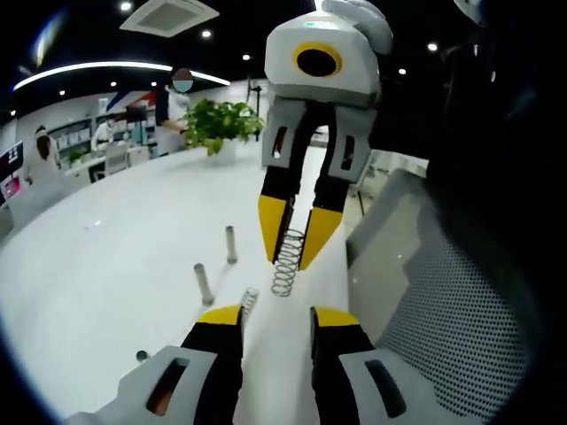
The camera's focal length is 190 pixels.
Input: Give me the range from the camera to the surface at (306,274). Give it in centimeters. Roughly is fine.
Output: About 26 centimeters.
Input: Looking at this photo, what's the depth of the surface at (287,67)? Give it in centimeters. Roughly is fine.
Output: About 9 centimeters.
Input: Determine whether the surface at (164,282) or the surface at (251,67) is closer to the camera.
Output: The surface at (164,282).
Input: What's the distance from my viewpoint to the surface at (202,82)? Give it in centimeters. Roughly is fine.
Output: About 352 centimeters.
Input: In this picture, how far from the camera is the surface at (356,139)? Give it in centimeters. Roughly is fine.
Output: About 12 centimeters.
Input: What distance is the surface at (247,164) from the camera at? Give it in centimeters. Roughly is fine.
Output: About 89 centimeters.
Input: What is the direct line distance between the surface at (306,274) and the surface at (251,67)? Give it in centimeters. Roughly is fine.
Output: About 485 centimeters.
